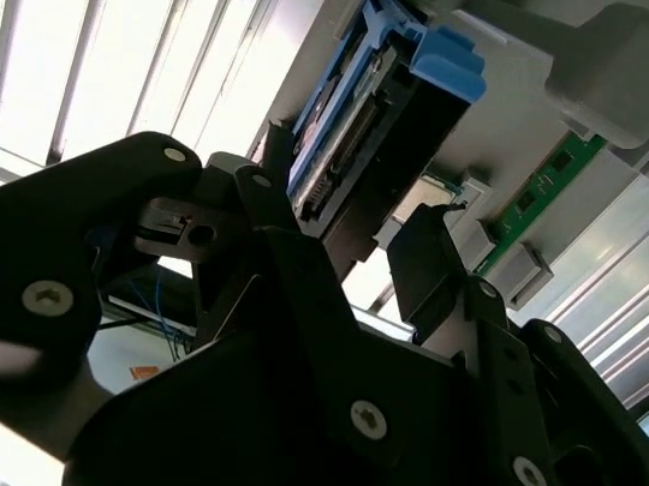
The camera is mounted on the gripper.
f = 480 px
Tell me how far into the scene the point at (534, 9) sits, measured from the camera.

0.234m

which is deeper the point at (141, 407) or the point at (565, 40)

The point at (565, 40)

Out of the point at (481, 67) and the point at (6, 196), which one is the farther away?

The point at (481, 67)

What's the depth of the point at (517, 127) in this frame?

0.265m

